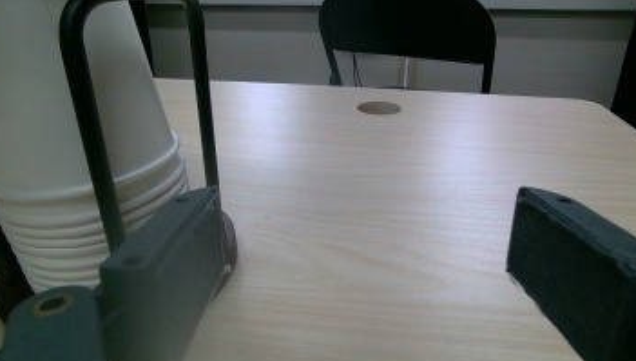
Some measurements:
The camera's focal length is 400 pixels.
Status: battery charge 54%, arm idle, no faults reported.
Which is farther away in this picture, point (296, 265) or point (595, 164)?
Point (595, 164)
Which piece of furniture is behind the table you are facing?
A black chair is behind the table.
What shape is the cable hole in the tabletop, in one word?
Round
Quick one: depth of the nested cup rims near (84, 213)? In mm, please. Don't use digits.
One hundred forty-eight millimetres
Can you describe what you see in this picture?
A stack of white cups with a black wire frame in front of it is on a light wood-grain table, with a black chair behind the table and my dark gripper jaws at the front.
Ranking point (77, 153) and point (506, 89) by distance from the camera, which comes out farther?
Point (506, 89)
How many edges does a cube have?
Twelve edges
How far is point (432, 262) from where the picture was taken? In mm, please. Don't use digits.
Two hundred six millimetres
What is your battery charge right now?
My battery charge is 54%.
